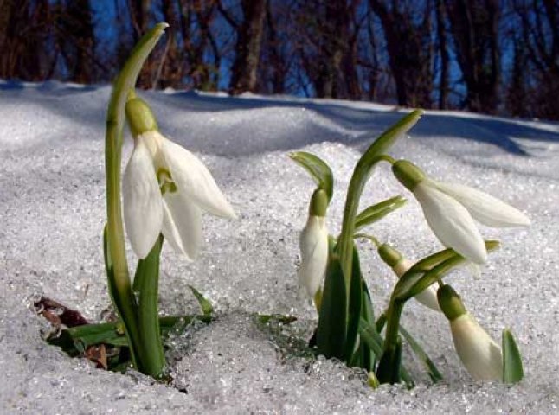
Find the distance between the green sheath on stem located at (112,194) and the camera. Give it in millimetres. Looks like 289 millimetres.
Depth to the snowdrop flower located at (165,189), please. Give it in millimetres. 291 millimetres, roughly.
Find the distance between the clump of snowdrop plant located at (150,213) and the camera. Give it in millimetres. About 273 millimetres.
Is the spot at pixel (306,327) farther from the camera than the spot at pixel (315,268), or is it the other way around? The more distant is the spot at pixel (306,327).
